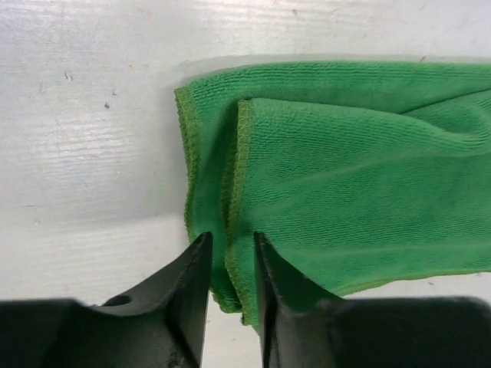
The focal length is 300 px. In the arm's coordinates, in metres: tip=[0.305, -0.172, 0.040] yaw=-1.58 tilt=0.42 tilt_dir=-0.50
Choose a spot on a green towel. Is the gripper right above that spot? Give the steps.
Green towel: pixel (357, 162)
Going straight down, the gripper lands at: (231, 227)
Error right in the picture ≈ 0.066 m
Error up in the picture ≈ 0.031 m
Picture right, in the arm's axes = (cos(yaw), sin(yaw)) = (cos(-1.58), sin(-1.58)) = (-0.009, -1.000)
Picture up, in the arm's axes = (-sin(yaw), cos(yaw)) = (1.000, -0.009)
Move = error right × picture right + error up × picture up = 0.066 × (-0.009, -1.000) + 0.031 × (1.000, -0.009) = (0.030, -0.066) m
New position = tip + move = (0.305, -0.172) + (0.030, -0.066) = (0.335, -0.238) m
Length of the move = √(0.030² + (-0.066)²) = 0.072 m
Lined up (within 0.02 m)? 0.072 ≥ 0.02, so no
